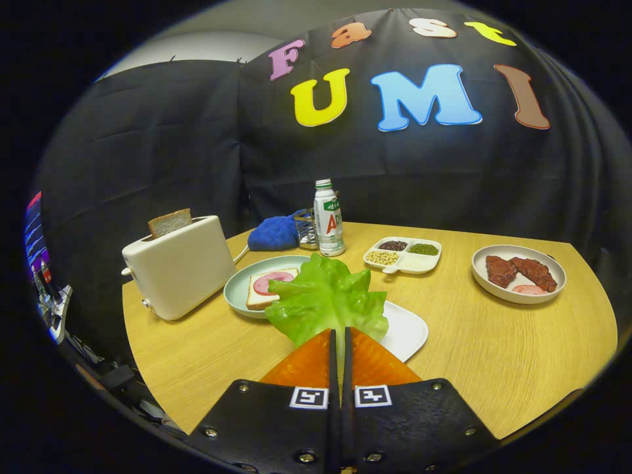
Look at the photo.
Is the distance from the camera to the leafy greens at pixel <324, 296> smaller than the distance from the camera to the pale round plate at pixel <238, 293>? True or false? True
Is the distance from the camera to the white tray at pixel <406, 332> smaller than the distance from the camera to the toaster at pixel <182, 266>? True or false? True
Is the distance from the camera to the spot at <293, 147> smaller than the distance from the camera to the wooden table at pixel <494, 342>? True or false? False
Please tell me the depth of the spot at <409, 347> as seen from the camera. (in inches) Approximately 8.2 in.
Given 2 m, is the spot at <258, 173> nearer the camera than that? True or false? True
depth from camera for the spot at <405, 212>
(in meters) It's 0.707 m away.
